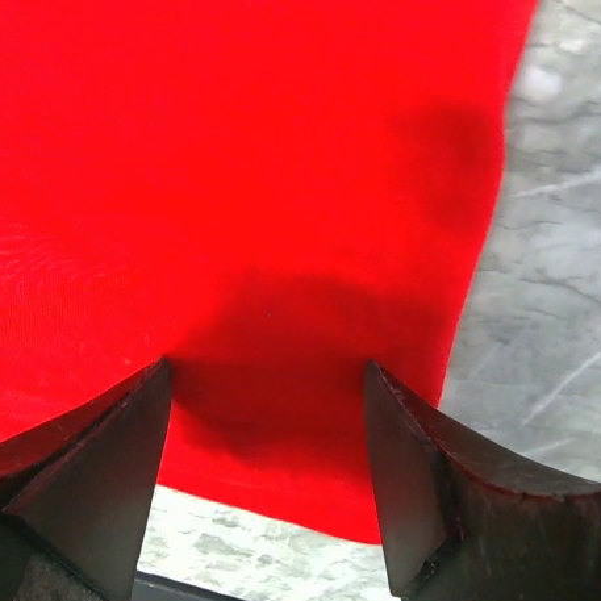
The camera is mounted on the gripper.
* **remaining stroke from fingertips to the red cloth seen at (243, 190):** 2.4 cm.
